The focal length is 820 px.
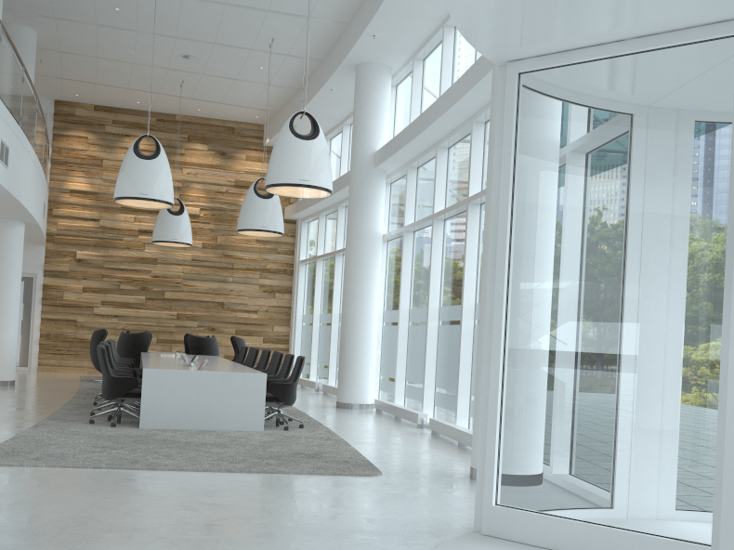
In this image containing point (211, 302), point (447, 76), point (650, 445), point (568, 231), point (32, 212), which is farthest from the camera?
point (211, 302)

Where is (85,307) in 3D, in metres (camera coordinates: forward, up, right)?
(20.58, -0.83, -7.00)

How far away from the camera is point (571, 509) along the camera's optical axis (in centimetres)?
496

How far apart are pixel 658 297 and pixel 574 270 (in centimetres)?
55

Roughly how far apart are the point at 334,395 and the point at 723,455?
15429 mm

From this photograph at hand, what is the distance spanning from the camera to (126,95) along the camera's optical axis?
19917mm

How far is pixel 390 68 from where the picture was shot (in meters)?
15.1

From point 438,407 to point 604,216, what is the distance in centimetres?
749

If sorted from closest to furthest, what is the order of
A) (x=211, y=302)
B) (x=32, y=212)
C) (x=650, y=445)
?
(x=650, y=445), (x=32, y=212), (x=211, y=302)

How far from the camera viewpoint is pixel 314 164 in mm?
10429

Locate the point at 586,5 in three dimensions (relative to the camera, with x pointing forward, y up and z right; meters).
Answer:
(4.57, 1.47, 1.20)

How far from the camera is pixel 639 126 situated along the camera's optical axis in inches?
195

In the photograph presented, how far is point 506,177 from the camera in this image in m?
5.45

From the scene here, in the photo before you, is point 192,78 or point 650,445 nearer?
point 650,445

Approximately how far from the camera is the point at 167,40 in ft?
52.6

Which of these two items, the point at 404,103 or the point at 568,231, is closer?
the point at 568,231

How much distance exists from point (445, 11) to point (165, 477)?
8442 millimetres

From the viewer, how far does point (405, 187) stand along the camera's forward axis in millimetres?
14769

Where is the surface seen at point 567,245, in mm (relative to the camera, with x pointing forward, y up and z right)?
(5163, 182, 1255)

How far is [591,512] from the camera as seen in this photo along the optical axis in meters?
4.88

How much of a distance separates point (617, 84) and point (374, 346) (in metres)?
10.0

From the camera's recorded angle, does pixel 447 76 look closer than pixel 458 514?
No

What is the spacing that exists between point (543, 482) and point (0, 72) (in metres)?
9.71
